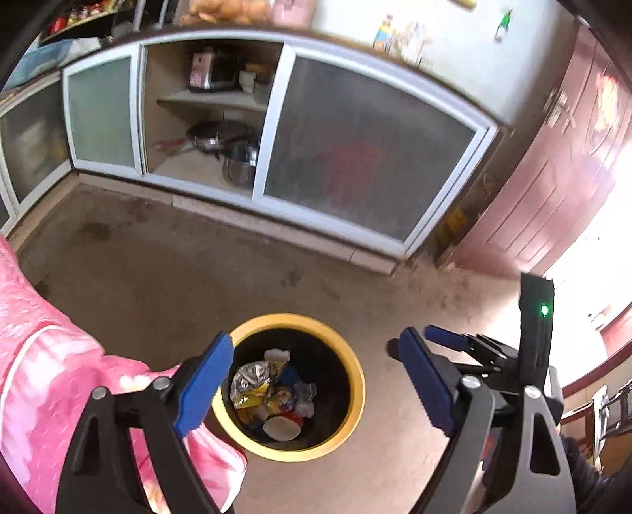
Give me the depth of point 326,254.
Answer:
Close to 0.97 meters.
Give me the depth of point 494,323.
Answer:
Close to 1.01 meters.
Give me the depth of point 197,280.
Answer:
Close to 0.74 meters.
Give me the depth of point 150,132.
Answer:
Close to 0.68 meters.
